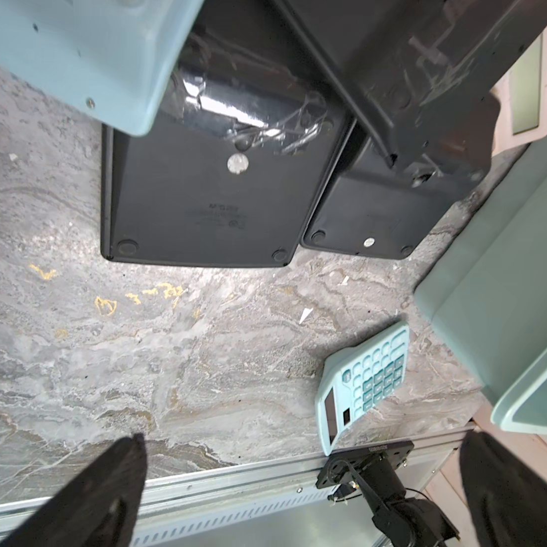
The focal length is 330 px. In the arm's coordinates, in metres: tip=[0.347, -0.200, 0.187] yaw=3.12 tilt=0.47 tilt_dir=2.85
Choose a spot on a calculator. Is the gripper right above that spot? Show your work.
Calculator: at (362, 377)
Going straight down, the gripper lands at: (197, 218)
Gap right in the image ~ 0.146 m
Gap up in the image ~ -0.225 m
Image right, in the arm's axes = (cos(yaw), sin(yaw)) = (cos(3.12), sin(3.12)) = (-1.000, 0.022)
Image up, in the arm's axes = (-sin(yaw), cos(yaw)) = (-0.022, -1.000)
Move = gap right * image right + gap up * image up = 0.146 * (-1.000, 0.022) + (-0.225) * (-0.022, -1.000) = (-0.141, 0.228) m
Target = tip + move = (0.347, -0.200) + (-0.141, 0.228) = (0.206, 0.028) m
Length of the move = sqrt((-0.141)**2 + 0.228**2) = 0.268 m
Lined up (within 0.02 m)? 0.268 >= 0.02, so no
